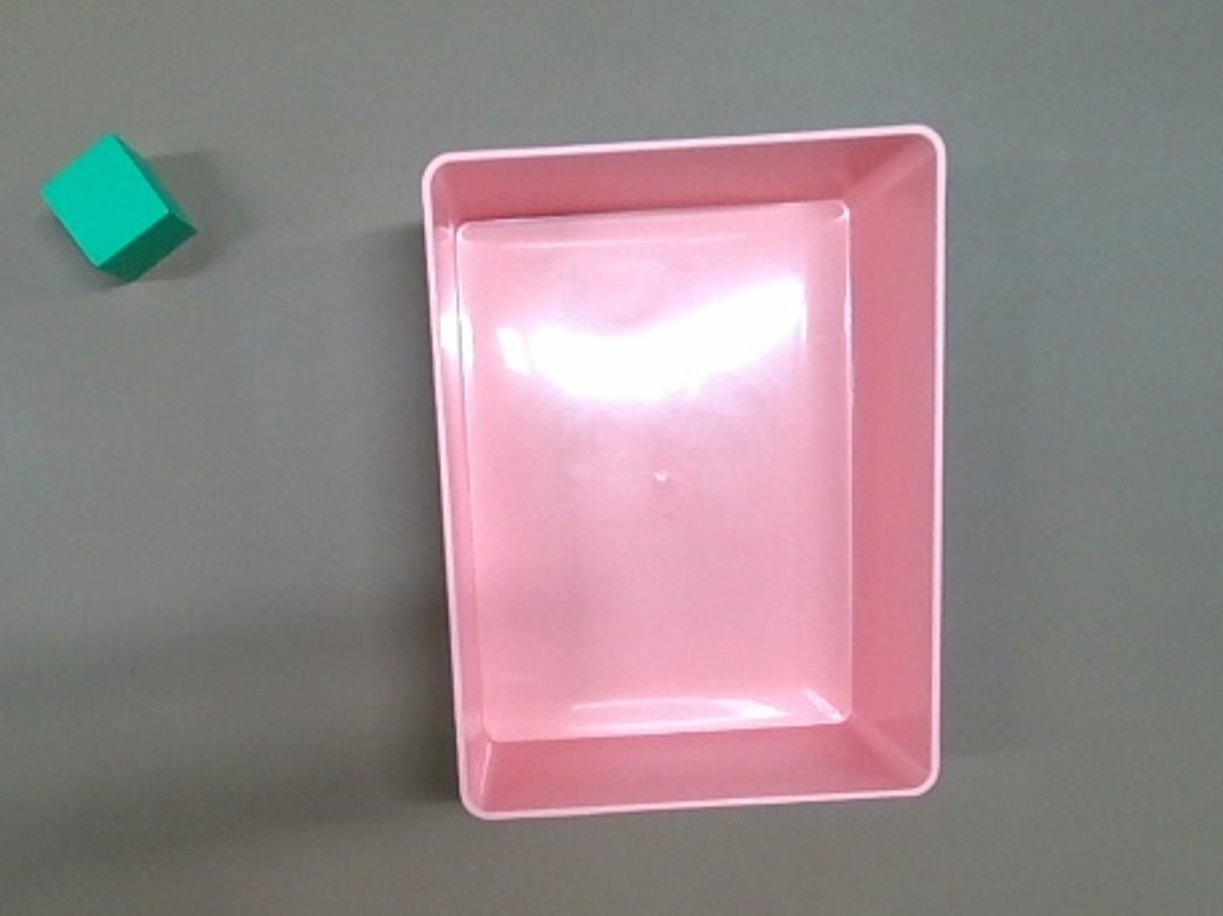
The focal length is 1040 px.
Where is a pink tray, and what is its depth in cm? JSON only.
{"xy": [687, 329], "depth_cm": 57.6}
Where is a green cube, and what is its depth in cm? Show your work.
Pixel: (113, 204)
Opposite edges: (75, 243), (157, 178)
Size in pixels = √((157 − 75)² + (243 − 178)²) = 105 px
Actual size ≈ 5.4 cm
Distance from the camera = focal length × actual size ÷ size in pixels = 1040 × 5.4 ÷ 105 = 53.5 cm
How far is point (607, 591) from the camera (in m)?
0.606
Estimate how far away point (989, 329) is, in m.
0.573
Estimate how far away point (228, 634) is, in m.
0.611
